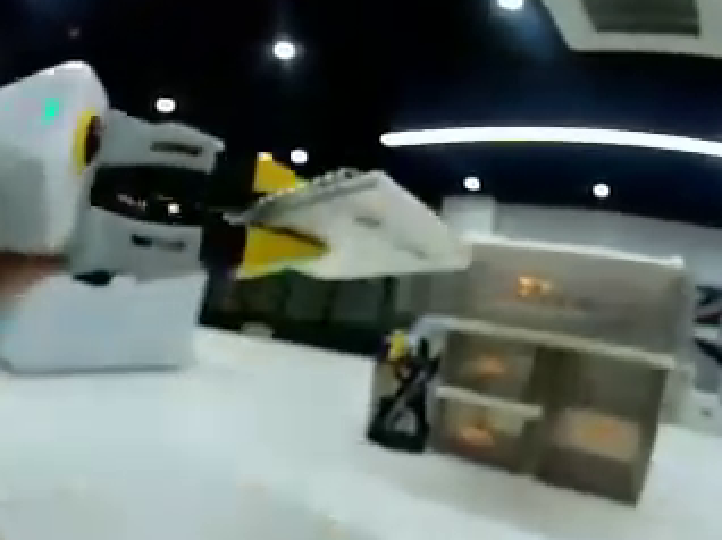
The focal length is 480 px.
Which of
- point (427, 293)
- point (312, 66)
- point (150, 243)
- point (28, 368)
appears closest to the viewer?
point (150, 243)

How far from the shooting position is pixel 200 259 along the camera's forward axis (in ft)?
0.731

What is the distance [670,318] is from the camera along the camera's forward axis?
360 millimetres

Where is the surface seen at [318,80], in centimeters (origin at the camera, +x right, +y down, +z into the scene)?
(-32.4, -162.5, 385.0)

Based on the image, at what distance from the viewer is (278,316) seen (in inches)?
245.33

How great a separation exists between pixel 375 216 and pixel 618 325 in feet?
0.936

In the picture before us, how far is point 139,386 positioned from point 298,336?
214.23 inches

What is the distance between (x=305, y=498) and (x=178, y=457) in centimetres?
13.0

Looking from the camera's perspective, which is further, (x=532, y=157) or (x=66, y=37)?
(x=532, y=157)

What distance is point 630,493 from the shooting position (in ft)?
1.154

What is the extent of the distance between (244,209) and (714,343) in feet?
16.922

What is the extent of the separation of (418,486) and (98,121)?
363mm

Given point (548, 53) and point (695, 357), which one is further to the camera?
point (695, 357)

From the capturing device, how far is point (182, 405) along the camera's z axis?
0.565m

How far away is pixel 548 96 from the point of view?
132.92 inches

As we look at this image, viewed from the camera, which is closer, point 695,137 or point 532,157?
point 695,137

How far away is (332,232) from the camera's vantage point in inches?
9.47

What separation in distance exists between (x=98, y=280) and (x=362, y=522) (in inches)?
8.98

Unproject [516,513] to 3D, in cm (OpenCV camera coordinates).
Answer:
(12.9, 18.9, 33.5)

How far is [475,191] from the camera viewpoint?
18.750ft

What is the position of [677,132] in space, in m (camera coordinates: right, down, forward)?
(2.452, -1.242, 3.106)

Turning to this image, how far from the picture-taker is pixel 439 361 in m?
0.495

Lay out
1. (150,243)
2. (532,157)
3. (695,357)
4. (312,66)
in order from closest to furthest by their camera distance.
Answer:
(150,243) < (312,66) < (695,357) < (532,157)
